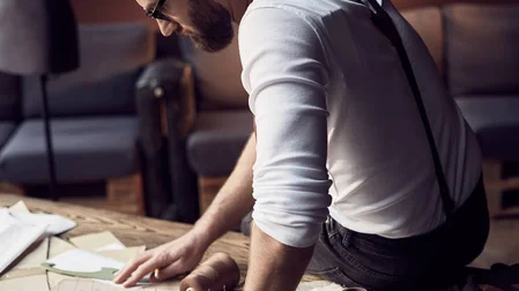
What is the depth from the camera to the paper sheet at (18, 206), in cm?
215.8
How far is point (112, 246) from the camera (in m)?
1.913
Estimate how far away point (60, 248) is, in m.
1.913
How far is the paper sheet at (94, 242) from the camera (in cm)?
194.2
